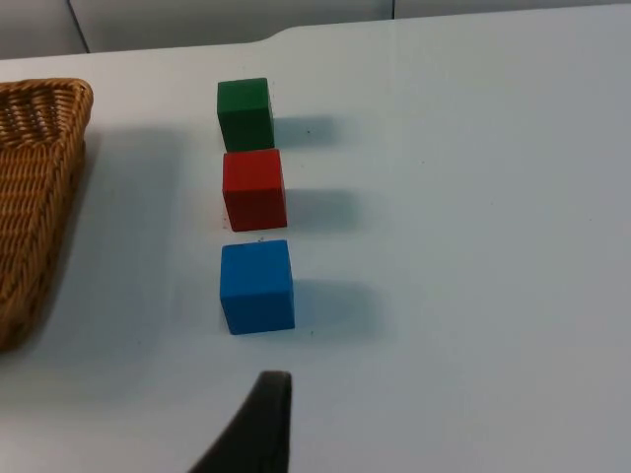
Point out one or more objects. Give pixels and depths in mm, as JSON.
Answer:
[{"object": "blue cube", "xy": [256, 287], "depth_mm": 413}]

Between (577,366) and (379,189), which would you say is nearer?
(577,366)

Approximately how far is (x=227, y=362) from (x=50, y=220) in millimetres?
183

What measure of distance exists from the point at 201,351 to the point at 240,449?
1.219ft

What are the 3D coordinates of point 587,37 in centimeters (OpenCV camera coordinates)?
(29.7, -23.5, 66.1)

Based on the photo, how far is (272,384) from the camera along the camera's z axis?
107 mm

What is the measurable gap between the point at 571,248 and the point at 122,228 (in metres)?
0.374

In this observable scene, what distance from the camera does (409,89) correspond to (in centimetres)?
62.2

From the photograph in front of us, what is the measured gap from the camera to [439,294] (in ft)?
1.521

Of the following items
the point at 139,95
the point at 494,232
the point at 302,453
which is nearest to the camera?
the point at 302,453

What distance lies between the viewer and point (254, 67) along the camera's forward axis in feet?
2.144

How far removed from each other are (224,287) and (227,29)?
1.579ft

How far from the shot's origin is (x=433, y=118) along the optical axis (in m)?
0.591

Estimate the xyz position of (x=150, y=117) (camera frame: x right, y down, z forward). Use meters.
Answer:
(-0.166, -0.137, 0.610)

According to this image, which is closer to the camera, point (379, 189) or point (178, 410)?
point (178, 410)

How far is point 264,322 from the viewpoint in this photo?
17.29 inches

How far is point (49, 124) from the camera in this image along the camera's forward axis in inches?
23.05

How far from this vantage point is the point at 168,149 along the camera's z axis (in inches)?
22.87
